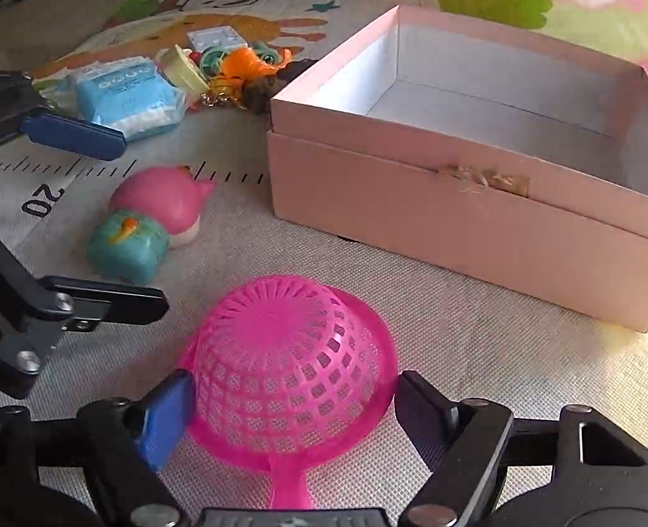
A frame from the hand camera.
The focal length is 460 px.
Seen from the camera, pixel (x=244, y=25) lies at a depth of 503 millimetres.
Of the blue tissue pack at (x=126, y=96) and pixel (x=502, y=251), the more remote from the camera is the blue tissue pack at (x=126, y=96).
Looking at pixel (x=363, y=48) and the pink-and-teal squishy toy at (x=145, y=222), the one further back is pixel (x=363, y=48).
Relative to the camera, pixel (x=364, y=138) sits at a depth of 191 millimetres.
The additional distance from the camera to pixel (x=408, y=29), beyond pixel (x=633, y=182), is 73 millimetres.
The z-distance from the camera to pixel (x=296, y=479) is 115 millimetres.
